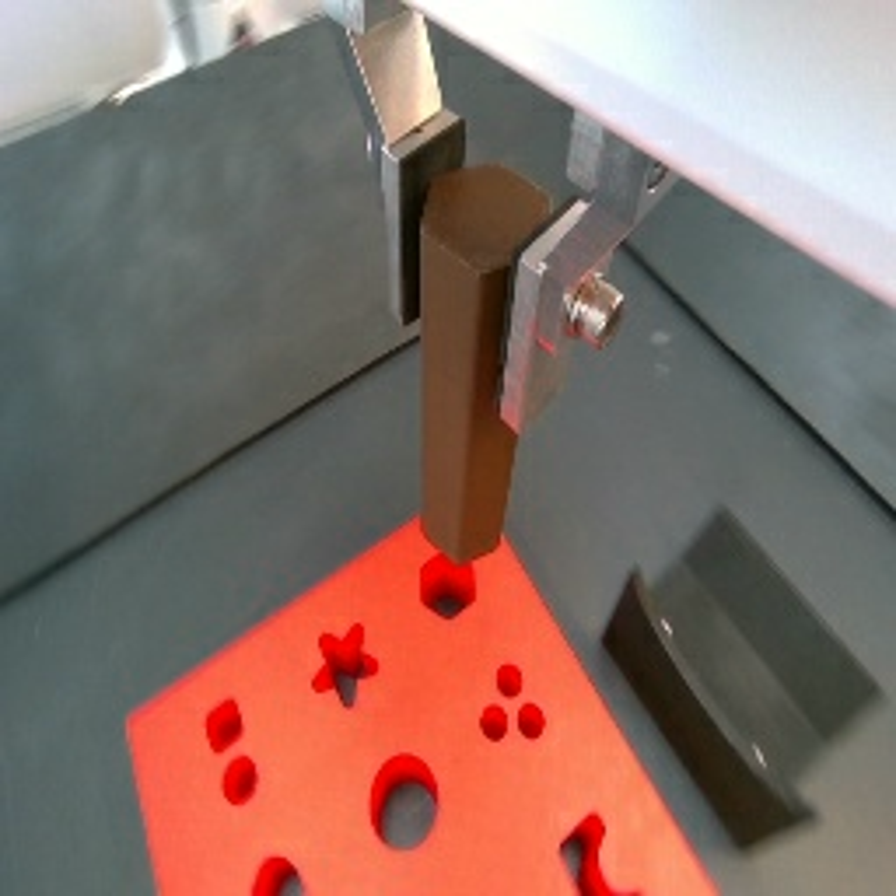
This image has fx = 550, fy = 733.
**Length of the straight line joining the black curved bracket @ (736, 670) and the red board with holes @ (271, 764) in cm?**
28.8 centimetres

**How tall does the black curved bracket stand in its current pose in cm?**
6.5 centimetres

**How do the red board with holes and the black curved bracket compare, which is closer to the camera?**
the red board with holes

